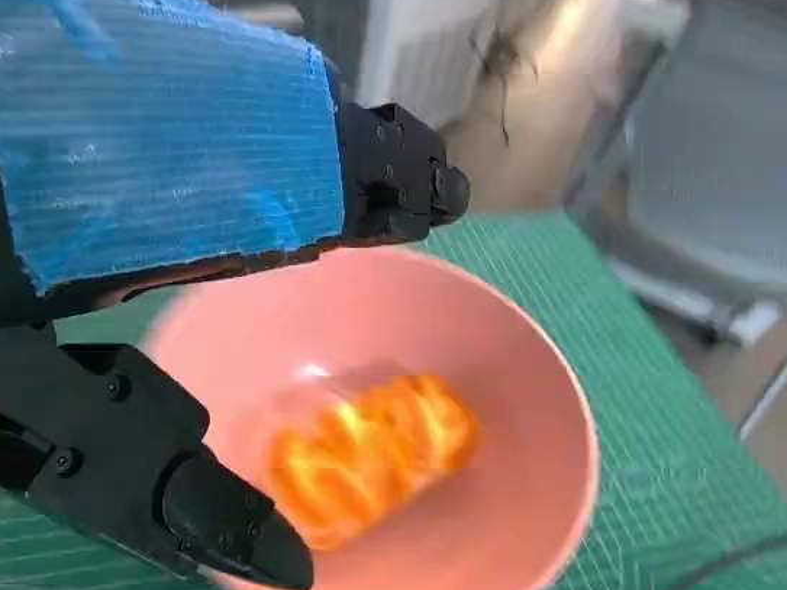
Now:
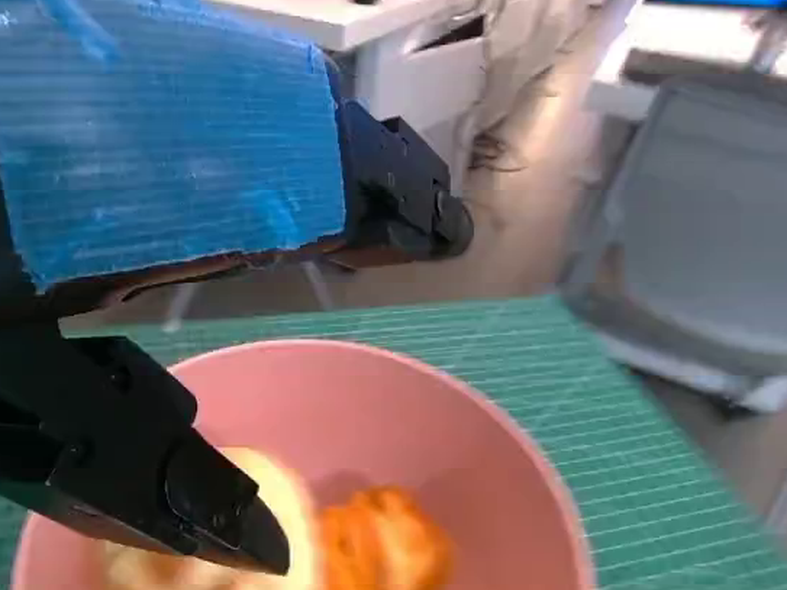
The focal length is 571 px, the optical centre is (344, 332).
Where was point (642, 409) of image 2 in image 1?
[645, 323]
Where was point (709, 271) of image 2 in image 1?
[716, 198]
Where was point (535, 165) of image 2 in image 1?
[549, 78]
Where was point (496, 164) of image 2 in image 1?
[510, 72]
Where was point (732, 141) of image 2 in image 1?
[760, 63]
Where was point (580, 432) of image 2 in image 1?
[588, 340]
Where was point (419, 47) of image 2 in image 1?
out of view
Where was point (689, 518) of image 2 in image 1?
[678, 418]
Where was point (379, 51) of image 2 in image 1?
out of view
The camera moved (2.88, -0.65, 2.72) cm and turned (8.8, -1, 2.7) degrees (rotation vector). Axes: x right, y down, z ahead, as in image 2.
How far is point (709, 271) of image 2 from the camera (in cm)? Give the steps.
Match in image 1: (716, 198)
Lens distortion: small
Corrected for the turn = (716, 198) rotated by (-8.8, 1, -2.7) degrees = (716, 270)
Disparity in x = 716 − 709 = 7 px, too small to triangulate
Depth by eye ≈ 90.2 cm
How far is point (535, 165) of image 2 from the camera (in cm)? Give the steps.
Match in image 1: (549, 78)
Lens distortion: small
Corrected for the turn = (549, 78) rotated by (-8.8, 1, -2.7) degrees = (539, 167)
Disparity in x = 539 − 535 = 4 px, too small to triangulate
Depth by eye ≈ 220.8 cm
